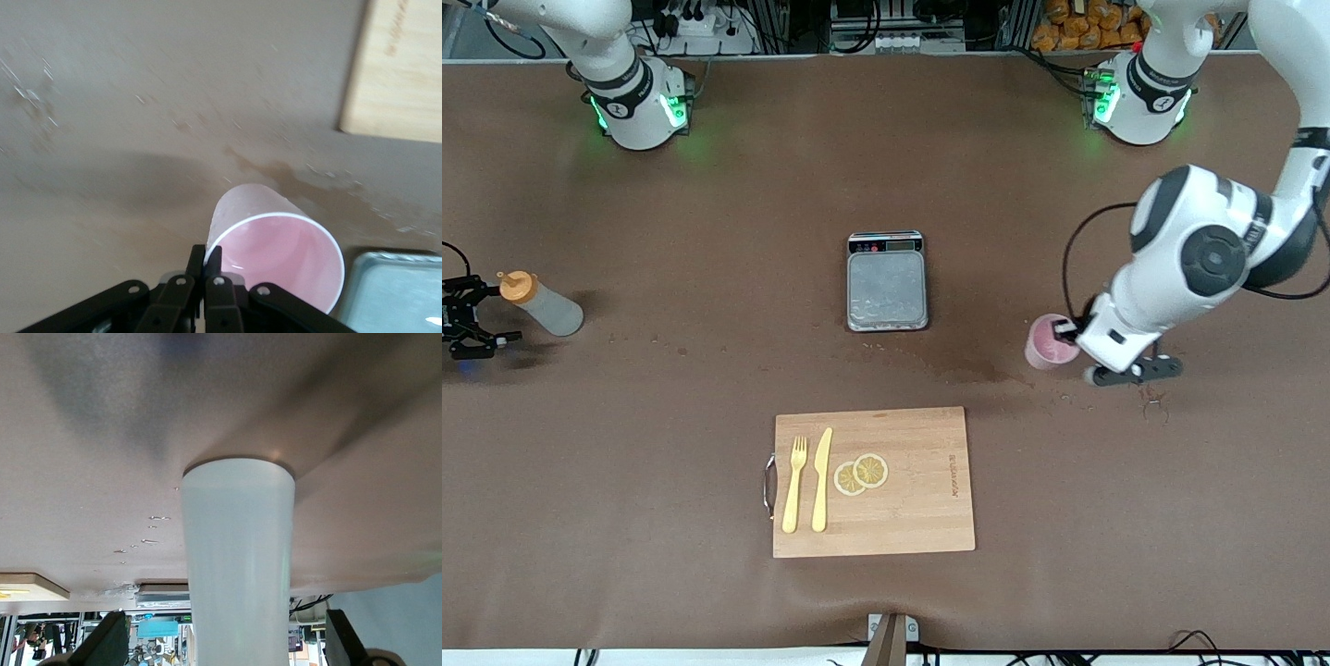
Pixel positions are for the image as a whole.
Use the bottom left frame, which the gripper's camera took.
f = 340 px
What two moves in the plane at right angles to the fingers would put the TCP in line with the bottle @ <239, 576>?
6 mm to the right, 16 mm up
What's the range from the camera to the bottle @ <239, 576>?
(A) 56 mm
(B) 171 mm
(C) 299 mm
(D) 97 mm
B
